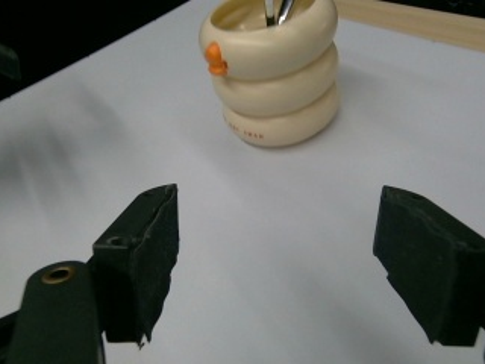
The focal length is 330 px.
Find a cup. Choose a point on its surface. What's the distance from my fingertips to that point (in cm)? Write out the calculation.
Where the fingertips would meet: at (270, 207), depth: about 11.2 cm
Cup: at (273, 64), depth: about 21.5 cm
Ahead = object depth - fingertip depth = 21.5 - 11.2 = 10.3 cm
Right of the fingertips: about 1.0 cm
Down from the fingertips: about -8.6 cm
Straight-line distance = sqrt(ahead^2 + right^2 + down^2) = sqrt(10.3^2 + 1.0^2 + (-8.6)^2) = 13.5 cm
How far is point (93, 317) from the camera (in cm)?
5.5
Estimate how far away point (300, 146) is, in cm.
27.3
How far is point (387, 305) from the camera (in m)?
0.179
